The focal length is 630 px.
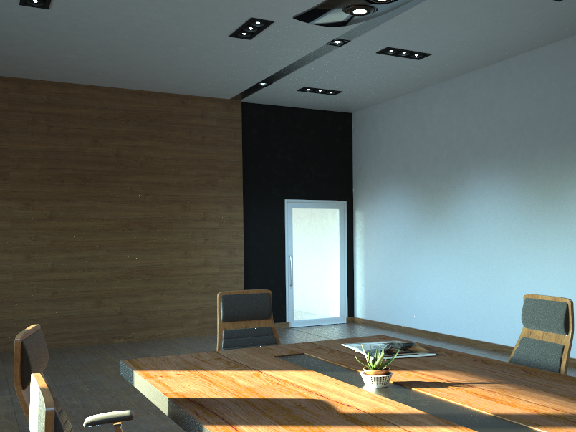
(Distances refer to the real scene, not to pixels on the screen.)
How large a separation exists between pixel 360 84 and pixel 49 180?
460 centimetres

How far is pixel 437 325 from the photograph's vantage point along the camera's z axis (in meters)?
9.11

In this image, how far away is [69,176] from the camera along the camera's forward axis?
30.0 feet

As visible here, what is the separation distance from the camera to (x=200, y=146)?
32.8 ft

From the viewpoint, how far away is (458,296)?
871 cm

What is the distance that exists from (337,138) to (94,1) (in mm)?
5714

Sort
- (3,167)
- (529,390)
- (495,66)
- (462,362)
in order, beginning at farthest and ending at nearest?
(3,167), (495,66), (462,362), (529,390)

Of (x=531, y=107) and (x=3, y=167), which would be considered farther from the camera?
(x=3, y=167)

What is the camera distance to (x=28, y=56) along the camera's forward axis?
26.1ft

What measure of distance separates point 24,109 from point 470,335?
22.4 ft

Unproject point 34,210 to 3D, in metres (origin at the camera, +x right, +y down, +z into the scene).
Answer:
(-3.48, -0.06, 8.91)

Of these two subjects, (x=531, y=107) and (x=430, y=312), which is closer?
(x=531, y=107)

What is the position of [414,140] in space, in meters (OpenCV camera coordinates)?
(1.93, -1.15, 9.70)

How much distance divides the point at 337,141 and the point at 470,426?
9237 millimetres

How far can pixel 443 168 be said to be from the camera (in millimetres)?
9063

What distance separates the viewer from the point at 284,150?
1073 centimetres

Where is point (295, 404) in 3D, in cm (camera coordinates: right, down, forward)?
(3, 76, 252)

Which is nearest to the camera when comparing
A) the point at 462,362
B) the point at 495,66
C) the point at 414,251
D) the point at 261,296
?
the point at 462,362

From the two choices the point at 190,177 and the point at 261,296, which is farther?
the point at 190,177

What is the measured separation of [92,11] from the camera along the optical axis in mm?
6413

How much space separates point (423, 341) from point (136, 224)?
4527mm

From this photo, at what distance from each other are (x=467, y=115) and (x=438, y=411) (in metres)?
6.86

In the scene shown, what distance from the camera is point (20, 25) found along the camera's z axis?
22.4 ft
